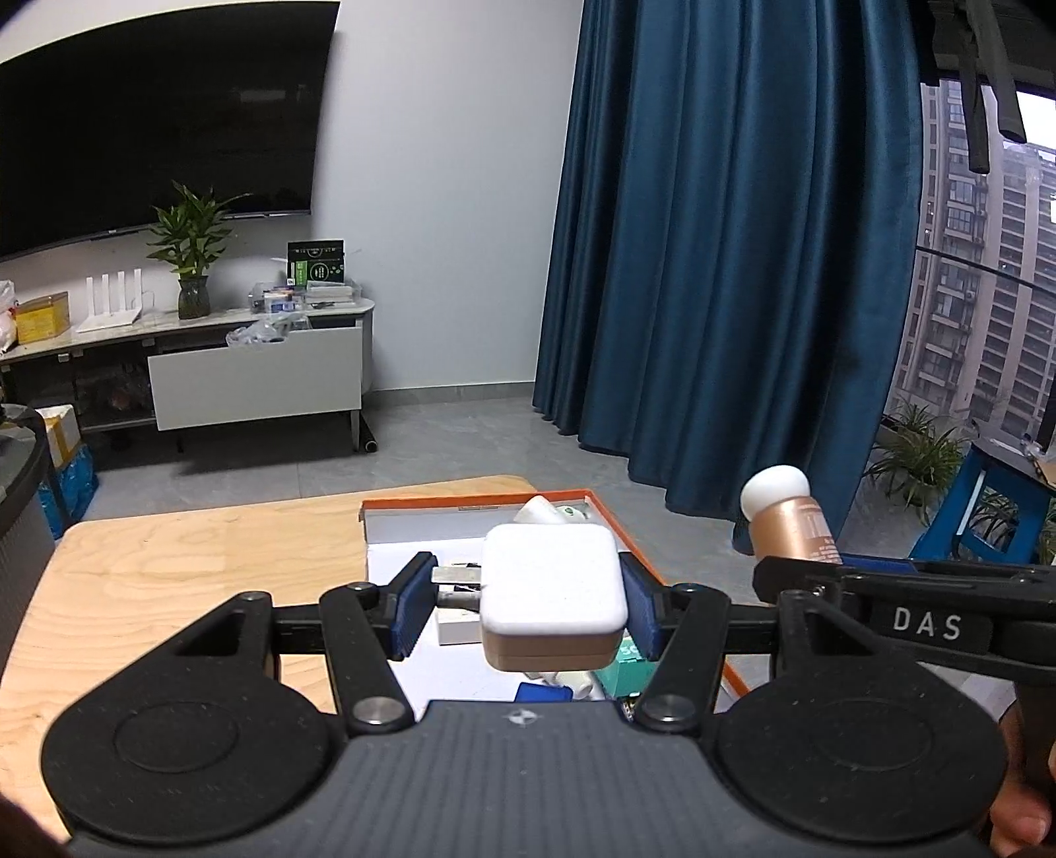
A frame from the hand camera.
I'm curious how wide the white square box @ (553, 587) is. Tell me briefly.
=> Roughly 3.8 cm.
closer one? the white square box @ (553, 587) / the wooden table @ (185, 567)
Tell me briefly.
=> Pretty sure it's the white square box.
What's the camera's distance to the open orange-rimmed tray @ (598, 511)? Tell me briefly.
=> 47.3 cm, roughly.
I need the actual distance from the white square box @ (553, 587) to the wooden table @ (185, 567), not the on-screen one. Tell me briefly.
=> 40.8 cm or so.
